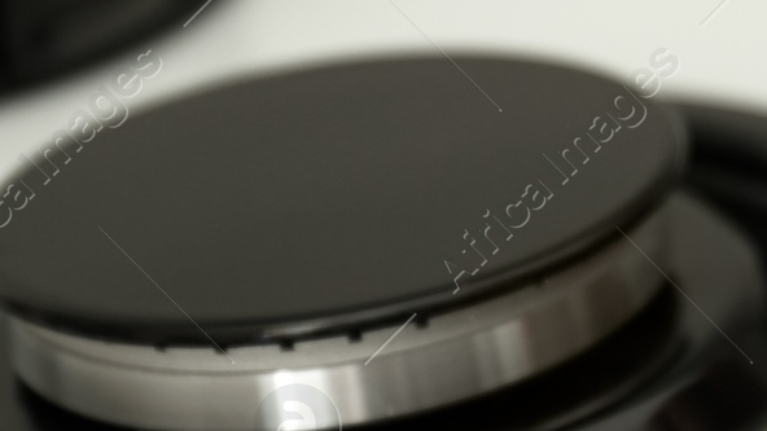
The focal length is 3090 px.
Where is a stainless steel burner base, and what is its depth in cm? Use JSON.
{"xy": [345, 359], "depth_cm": 39.6}
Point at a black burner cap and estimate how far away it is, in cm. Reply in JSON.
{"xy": [324, 199], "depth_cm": 42.6}
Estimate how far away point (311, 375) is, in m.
0.398
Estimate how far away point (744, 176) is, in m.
0.479
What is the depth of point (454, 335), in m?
0.400
